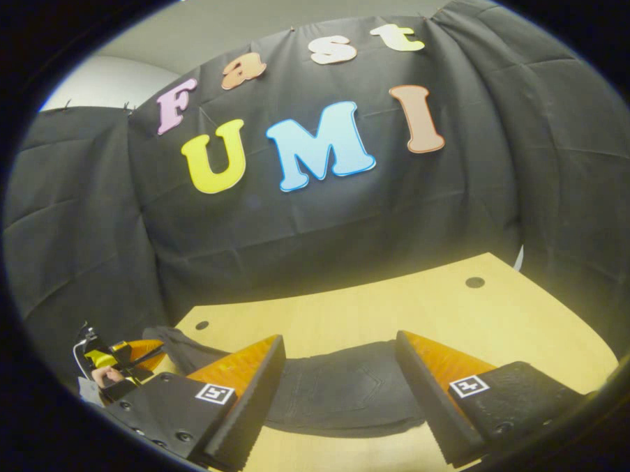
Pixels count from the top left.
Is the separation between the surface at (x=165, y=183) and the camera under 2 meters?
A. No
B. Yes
B
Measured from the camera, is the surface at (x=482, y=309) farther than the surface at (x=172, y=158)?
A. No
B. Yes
A
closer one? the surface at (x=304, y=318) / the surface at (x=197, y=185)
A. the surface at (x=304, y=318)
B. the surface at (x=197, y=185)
A
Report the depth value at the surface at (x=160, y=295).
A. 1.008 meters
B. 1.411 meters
A
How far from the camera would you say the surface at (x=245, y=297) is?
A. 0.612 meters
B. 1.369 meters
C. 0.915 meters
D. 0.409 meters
C
